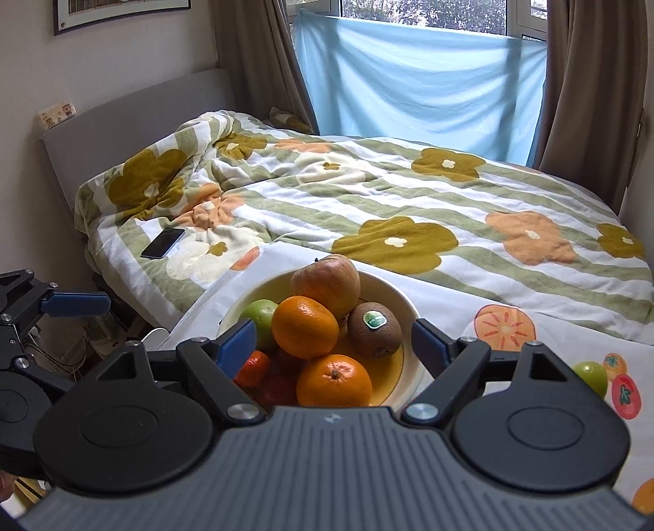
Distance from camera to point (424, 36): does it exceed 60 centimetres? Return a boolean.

True

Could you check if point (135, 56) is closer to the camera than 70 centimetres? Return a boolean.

False

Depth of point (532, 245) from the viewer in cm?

68.3 centimetres

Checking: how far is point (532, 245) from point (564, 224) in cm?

22.5 centimetres

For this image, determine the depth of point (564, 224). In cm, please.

75.2 centimetres

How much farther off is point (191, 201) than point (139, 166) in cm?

12.2 centimetres

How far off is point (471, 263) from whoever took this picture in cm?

63.6 centimetres

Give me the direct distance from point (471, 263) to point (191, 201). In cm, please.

83.0 centimetres

